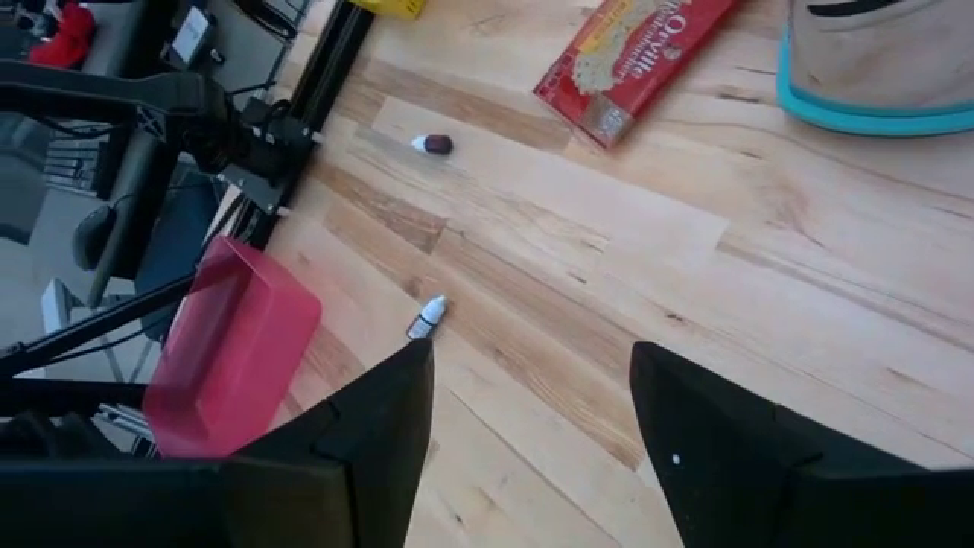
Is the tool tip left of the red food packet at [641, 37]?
Yes
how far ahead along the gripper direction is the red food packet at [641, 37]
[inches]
Approx. 12.8 inches
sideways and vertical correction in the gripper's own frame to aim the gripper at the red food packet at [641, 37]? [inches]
Right: 4.2 inches, up: 3.7 inches
